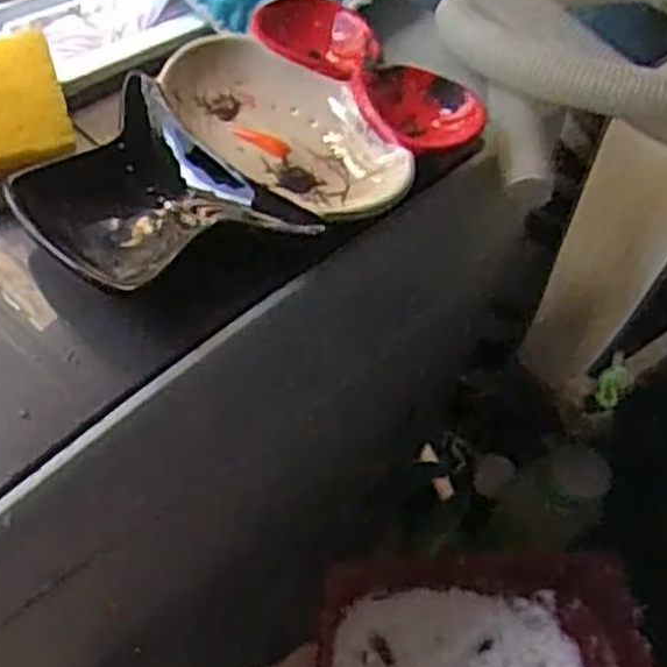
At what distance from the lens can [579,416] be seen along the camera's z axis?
1.763ft

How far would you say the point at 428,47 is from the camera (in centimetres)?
60.4

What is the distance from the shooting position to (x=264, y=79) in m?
0.54

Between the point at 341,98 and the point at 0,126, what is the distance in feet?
0.64

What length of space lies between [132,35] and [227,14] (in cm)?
6.4

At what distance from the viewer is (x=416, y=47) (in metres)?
0.61

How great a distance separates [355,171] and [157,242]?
119 millimetres

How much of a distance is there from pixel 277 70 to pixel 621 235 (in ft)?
0.87

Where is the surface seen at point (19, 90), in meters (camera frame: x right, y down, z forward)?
(-0.175, -0.134, 0.472)

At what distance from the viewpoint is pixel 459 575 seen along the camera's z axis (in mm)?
589

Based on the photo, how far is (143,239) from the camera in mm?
438

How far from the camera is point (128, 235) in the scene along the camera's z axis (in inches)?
17.33

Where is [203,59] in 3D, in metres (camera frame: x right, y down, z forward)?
(-0.082, -0.164, 0.537)

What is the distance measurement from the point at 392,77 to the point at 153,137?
0.493 ft

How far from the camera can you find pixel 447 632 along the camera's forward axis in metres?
0.57

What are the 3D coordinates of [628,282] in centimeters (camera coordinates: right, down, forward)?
(18.9, -3.1, 61.5)

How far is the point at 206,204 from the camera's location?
0.45 m

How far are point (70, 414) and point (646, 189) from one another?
1.384 ft
